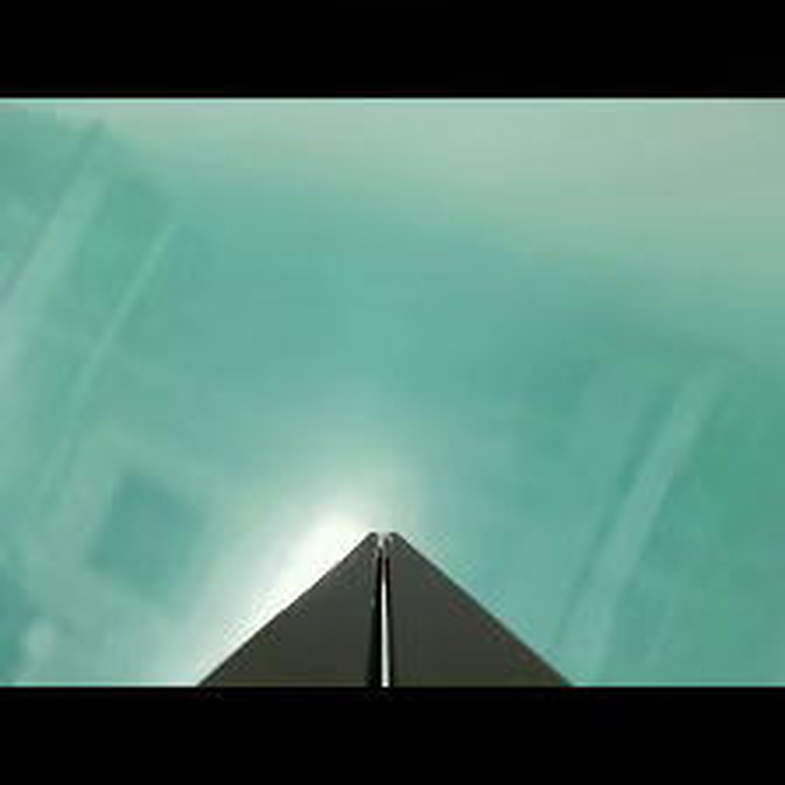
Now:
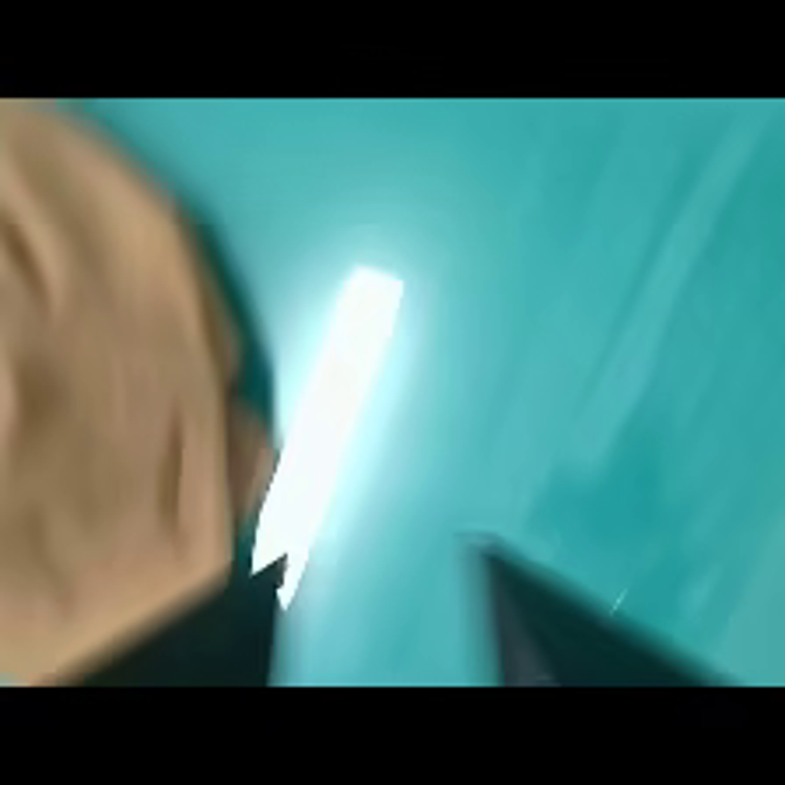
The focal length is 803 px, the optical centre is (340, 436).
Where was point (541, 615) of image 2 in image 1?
on the gripper
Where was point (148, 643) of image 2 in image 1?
on the gripper
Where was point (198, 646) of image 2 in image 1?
on the gripper
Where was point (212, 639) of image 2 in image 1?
on the gripper
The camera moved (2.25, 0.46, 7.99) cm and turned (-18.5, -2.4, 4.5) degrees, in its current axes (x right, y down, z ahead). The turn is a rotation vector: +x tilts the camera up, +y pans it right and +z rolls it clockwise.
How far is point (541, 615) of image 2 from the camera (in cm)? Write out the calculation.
In image 1: it moves with the camera, so can't triangulate
Depth by eye ≈ 13.0 cm
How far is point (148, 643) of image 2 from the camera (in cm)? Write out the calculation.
In image 1: it moves with the camera, so can't triangulate
Depth by eye ≈ 11.5 cm
